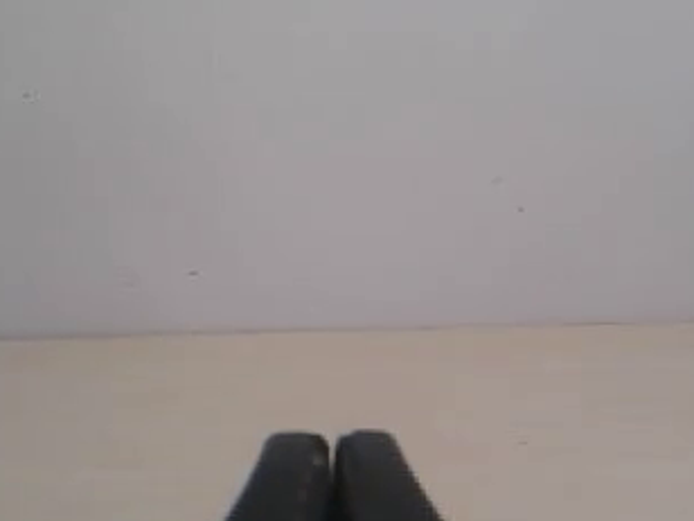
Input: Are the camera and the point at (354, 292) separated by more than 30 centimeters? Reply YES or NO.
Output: YES.
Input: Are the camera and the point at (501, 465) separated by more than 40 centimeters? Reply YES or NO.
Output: YES.
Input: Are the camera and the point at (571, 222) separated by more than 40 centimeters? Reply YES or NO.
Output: YES.
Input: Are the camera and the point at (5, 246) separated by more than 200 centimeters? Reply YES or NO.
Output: NO.
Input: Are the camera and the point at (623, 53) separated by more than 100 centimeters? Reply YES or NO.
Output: NO.
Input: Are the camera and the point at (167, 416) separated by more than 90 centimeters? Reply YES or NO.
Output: NO.
